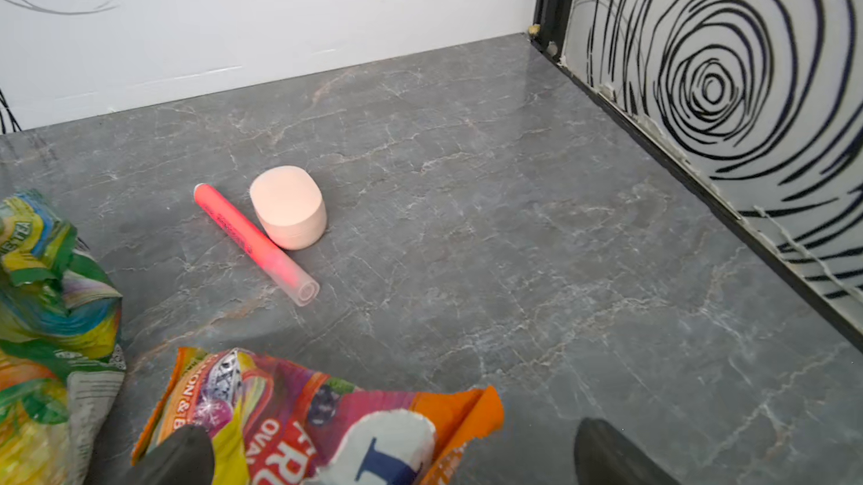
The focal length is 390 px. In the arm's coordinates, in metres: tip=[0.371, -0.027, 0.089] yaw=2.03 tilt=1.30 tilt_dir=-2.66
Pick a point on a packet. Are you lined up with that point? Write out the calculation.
Packet: at (4, 368)
Going straight down, the gripper lands at: (400, 478)
Error right in the image ~ -0.147 m
Error up in the image ~ 0.034 m
Image right, in the arm's axes = (cos(yaw), sin(yaw)) = (cos(2.03), sin(2.03)) = (-0.443, 0.896)
Image up, in the arm's axes = (-sin(yaw), cos(yaw)) = (-0.896, -0.443)
Move = error right * image right + error up * image up = -0.147 * (-0.443, 0.896) + 0.034 * (-0.896, -0.443) = (0.035, -0.147) m
Target = tip + move = (0.371, -0.027) + (0.035, -0.147) = (0.406, -0.174) m
Length of the move = sqrt(0.035**2 + (-0.147)**2) = 0.151 m
Lined up (within 0.02 m)? 0.151 >= 0.02, so no
